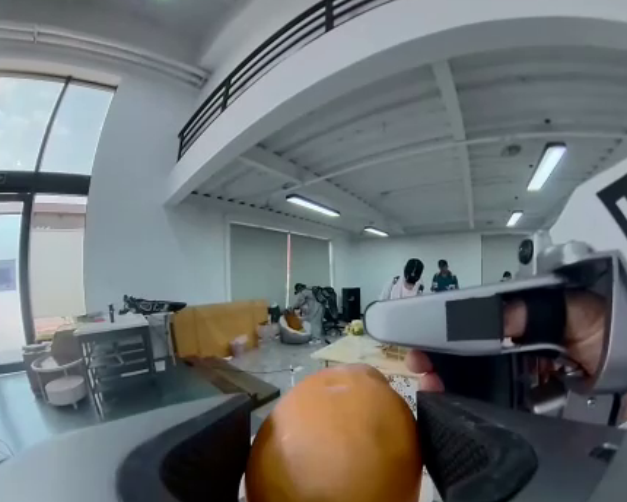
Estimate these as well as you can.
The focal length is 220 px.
The surface at (264, 188) appears at a camera distance of 3.30 m.
The straight-line distance between the surface at (131, 241) and the surface at (283, 279) is 2.96 m.
The surface at (322, 99) lies at roughly 1.27 m from the camera.
In this image, the depth of the surface at (471, 158) is roughly 2.08 m.
The distance from the camera to the surface at (131, 241) is 2.65 m.
